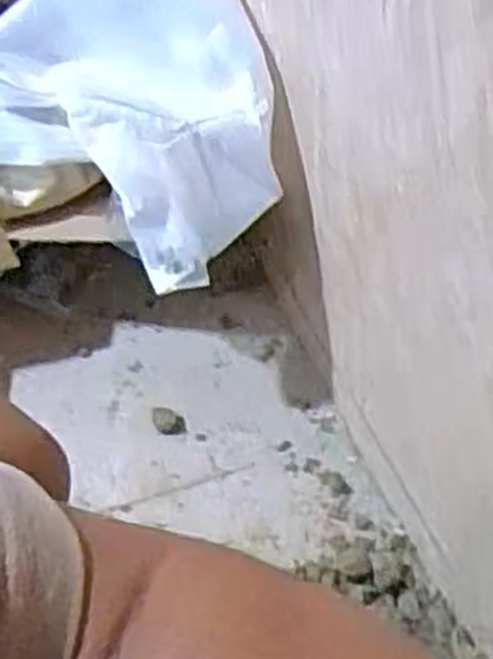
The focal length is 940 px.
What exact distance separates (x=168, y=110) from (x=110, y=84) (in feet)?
0.219

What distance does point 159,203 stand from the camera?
0.836 m

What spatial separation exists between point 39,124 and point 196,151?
0.528 feet

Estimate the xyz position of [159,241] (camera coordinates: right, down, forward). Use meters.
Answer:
(-0.079, -0.080, 0.841)

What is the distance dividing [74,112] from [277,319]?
1.021 ft

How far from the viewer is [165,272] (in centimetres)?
85.4

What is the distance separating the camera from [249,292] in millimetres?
1011

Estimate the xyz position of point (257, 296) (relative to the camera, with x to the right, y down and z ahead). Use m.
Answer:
(0.011, -0.036, 1.010)

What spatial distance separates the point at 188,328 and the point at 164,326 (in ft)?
0.090

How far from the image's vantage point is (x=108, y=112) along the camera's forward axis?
33.53 inches

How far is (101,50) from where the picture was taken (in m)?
0.904

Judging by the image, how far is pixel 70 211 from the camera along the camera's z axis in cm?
95.5

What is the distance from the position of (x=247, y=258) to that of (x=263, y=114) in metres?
0.178

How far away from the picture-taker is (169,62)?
0.913 meters

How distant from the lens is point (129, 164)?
33.26 inches

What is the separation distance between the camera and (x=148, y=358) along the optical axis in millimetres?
1025

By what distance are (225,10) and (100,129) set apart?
19.9cm

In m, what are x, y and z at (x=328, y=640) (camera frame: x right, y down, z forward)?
(0.017, 0.065, 0.209)
